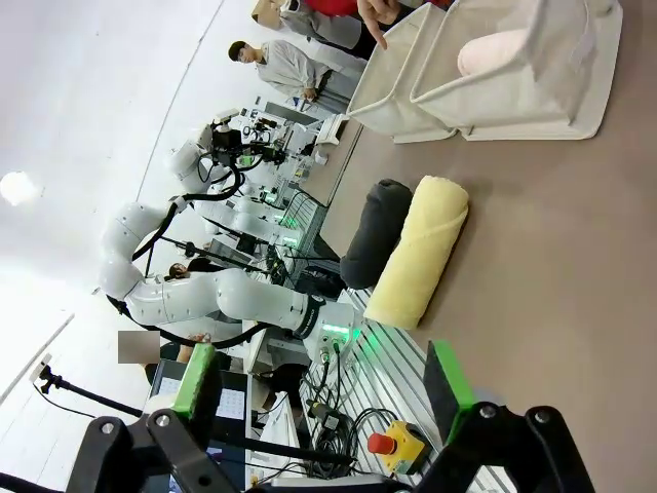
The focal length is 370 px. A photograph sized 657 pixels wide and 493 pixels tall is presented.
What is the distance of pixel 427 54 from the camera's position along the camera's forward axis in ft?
1.74

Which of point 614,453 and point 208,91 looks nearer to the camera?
point 614,453

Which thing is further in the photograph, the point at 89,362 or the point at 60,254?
the point at 60,254

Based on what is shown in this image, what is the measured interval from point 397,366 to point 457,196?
44.9 centimetres

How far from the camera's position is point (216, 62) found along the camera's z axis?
411.5 centimetres

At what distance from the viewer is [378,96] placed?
81.5cm

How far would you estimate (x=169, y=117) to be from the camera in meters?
4.08

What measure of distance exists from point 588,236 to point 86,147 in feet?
16.28

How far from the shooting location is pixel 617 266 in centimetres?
26.0

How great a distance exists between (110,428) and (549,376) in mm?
345

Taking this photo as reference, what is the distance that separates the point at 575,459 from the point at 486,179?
0.48 m

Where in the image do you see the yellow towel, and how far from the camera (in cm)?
(420, 263), 48.7 cm

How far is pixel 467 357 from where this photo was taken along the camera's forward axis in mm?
409

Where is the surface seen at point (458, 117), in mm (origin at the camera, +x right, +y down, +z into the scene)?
(182, -194, 481)

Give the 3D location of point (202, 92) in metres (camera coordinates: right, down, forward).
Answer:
(-1.573, -2.008, 4.151)

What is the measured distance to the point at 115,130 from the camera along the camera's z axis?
153.11 inches

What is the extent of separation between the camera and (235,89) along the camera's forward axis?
14.017ft

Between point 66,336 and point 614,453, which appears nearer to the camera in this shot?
point 614,453
